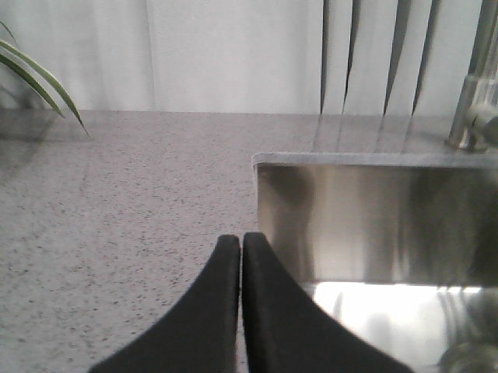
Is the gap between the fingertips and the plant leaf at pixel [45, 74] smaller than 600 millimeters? Yes.
